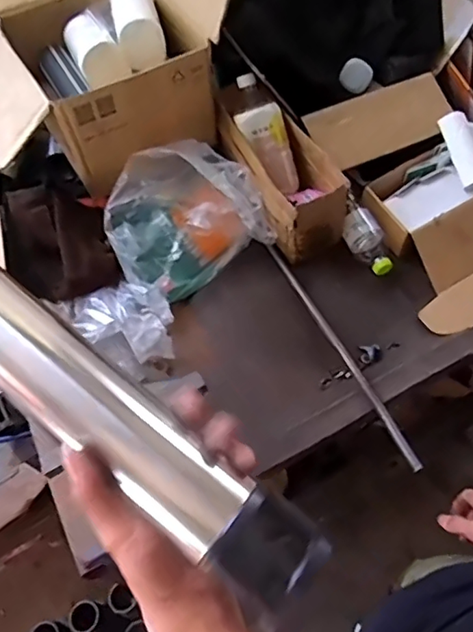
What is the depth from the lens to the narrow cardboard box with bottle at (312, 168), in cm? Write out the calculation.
Edges: (234, 81), (328, 247)
Physical span across the view ~ 32.7 cm
Span in the image = sqrt((328 - 234)**2 + (247 - 81)**2) = 191 px
Focal length ~ 540 px
Depth = focal length * physical span / span in the image = 540 * 32.7 / 191 = 92.5 cm
